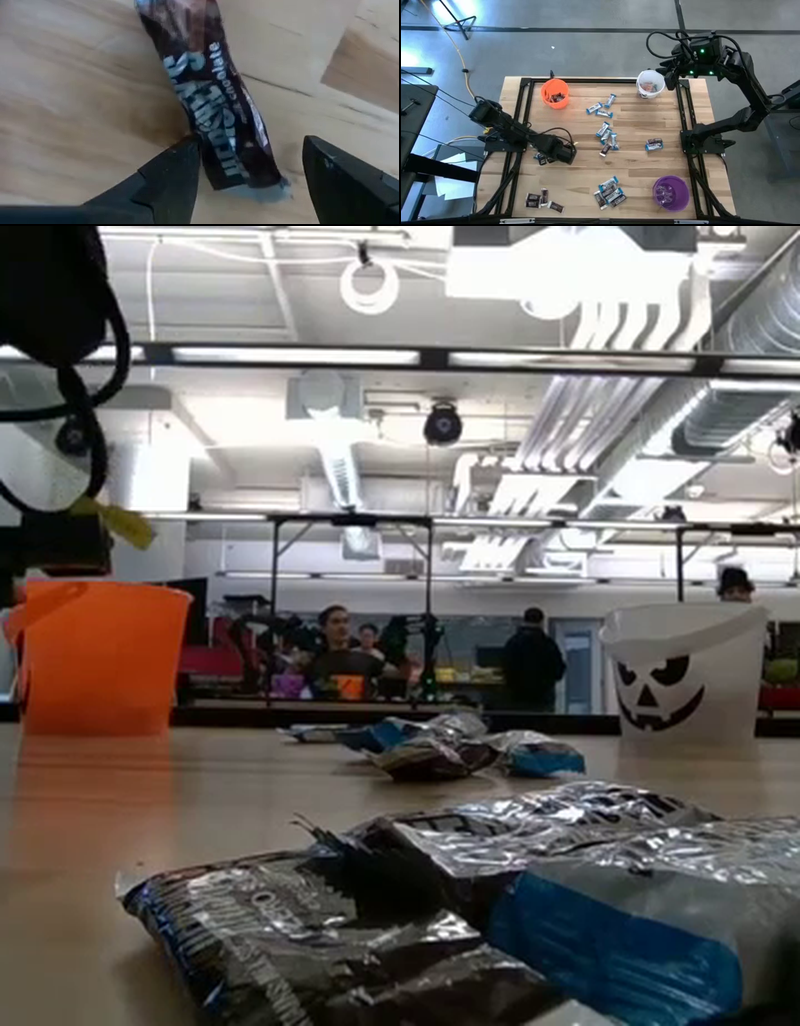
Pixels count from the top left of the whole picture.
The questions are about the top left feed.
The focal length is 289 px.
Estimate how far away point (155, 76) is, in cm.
10.1
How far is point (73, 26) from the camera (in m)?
0.093
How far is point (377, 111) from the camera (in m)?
0.113
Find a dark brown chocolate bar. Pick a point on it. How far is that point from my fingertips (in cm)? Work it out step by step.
Where the fingertips would meet: pixel (255, 150), depth ≈ 11.0 cm
Dark brown chocolate bar: pixel (212, 119), depth ≈ 8.9 cm
Forward = object depth - fingertip depth = 8.9 - 11.0 = -2.1 cm
Right of the fingertips ≈ -1.5 cm
Down from the fingertips ≈ -1.3 cm
Straight-line distance = sqrt(forward^2 + right^2 + down^2) = sqrt((-2.1)^2 + (-1.5)^2 + (-1.3)^2) = 2.9 cm
